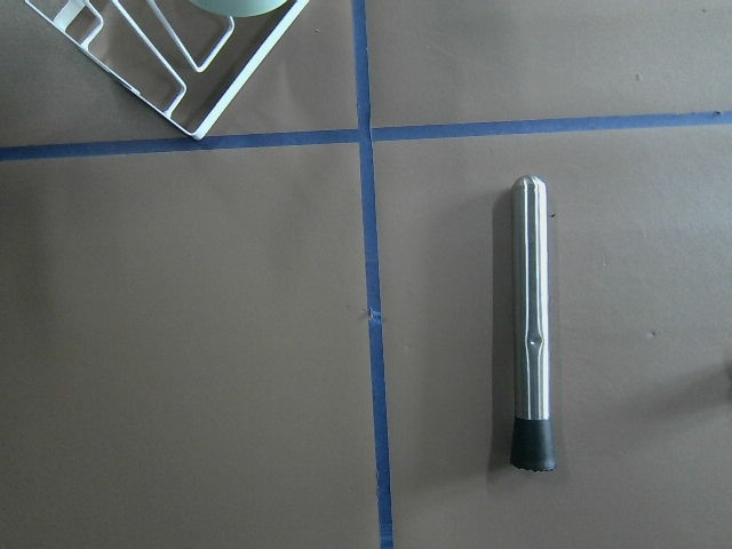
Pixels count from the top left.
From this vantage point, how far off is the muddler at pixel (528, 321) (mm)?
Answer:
378
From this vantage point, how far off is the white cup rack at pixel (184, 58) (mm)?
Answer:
388
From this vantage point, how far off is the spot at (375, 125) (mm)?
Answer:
394
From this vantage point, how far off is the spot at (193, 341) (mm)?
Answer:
392
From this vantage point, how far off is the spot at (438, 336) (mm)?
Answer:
395
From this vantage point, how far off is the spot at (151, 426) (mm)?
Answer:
391
